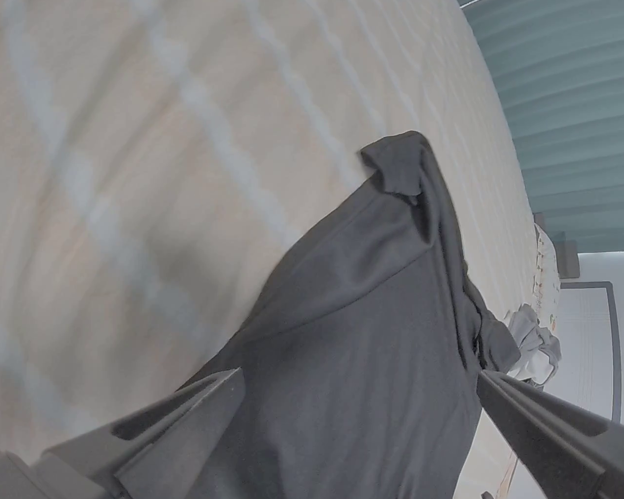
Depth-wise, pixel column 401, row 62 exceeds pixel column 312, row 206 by 4 inches.
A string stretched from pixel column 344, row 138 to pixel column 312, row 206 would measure 3 inches.
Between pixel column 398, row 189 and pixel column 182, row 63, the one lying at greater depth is pixel column 398, row 189.
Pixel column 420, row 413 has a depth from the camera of 9 inches.
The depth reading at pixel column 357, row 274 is 7 inches.
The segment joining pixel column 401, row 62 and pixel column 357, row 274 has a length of 11 inches.
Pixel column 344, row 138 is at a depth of 8 inches.
